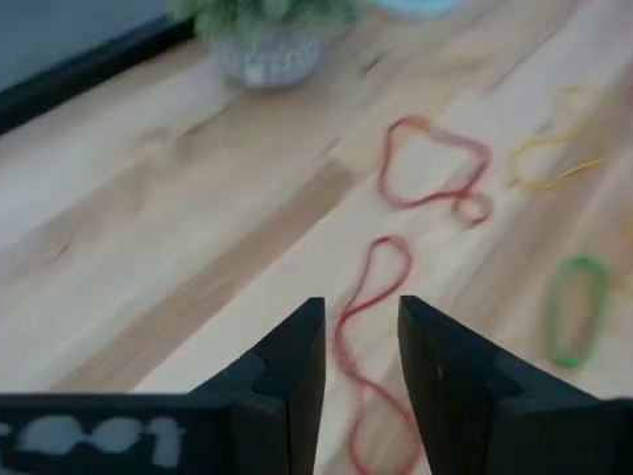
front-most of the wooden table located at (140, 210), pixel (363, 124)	The wooden table located at (140, 210)
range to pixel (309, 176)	30.7 centimetres
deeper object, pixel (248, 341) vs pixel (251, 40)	Pixel (251, 40)
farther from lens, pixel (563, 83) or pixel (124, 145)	Pixel (563, 83)
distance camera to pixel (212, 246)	27.2 centimetres
